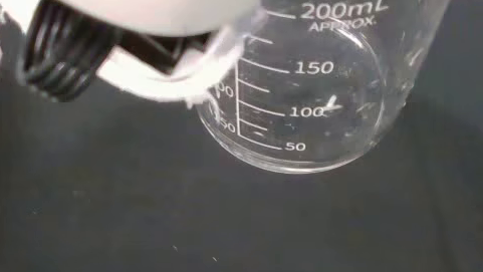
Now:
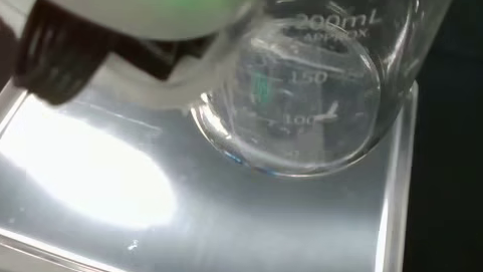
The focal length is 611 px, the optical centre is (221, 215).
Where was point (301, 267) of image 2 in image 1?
out of view
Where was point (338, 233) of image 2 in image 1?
out of view
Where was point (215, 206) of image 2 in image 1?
out of view
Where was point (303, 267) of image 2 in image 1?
out of view
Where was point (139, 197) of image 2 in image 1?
out of view
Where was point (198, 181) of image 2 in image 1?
out of view
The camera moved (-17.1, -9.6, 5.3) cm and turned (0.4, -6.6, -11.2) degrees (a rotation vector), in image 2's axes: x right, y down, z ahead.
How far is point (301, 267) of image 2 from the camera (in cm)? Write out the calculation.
Same point in image 1: out of view, so can't triangulate
Depth by eye ≈ 24.4 cm
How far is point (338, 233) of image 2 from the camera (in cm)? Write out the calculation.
Same point in image 1: out of view, so can't triangulate
Depth by eye ≈ 25.5 cm
